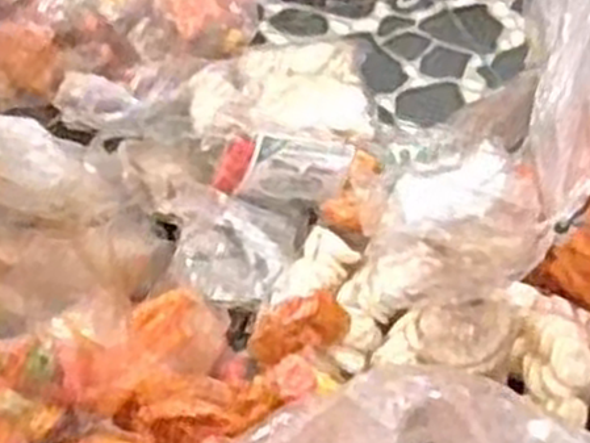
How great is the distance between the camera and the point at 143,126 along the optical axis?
971mm

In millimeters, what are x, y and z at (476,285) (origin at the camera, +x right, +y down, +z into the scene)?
(139, 48, 792)

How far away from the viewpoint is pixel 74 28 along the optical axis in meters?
1.06

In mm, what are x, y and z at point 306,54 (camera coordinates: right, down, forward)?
(13, -166, 1029)

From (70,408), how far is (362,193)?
11.38 inches

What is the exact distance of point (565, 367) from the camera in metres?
0.80

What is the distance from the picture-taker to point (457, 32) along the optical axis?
1155 millimetres

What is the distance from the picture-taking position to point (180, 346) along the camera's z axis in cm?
80.9

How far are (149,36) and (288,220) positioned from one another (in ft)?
0.82

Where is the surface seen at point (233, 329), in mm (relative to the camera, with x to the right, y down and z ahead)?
(-48, 86, 869)

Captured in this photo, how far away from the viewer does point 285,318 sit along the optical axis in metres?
0.83

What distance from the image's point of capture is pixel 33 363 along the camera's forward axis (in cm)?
75.8

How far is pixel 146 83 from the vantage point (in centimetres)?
99.9

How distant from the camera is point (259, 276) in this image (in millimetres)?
860
